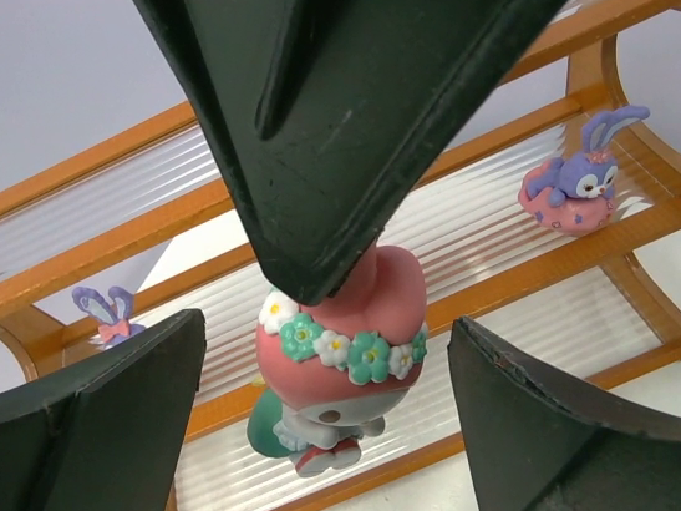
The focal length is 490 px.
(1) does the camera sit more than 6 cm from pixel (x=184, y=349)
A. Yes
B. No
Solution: A. Yes
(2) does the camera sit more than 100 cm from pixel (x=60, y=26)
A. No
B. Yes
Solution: A. No
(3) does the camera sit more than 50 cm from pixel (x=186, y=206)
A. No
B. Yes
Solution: A. No
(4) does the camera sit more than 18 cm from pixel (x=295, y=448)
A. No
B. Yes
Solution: A. No
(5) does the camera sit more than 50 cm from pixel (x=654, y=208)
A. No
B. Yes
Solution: A. No
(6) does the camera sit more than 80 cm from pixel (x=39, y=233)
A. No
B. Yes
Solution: A. No
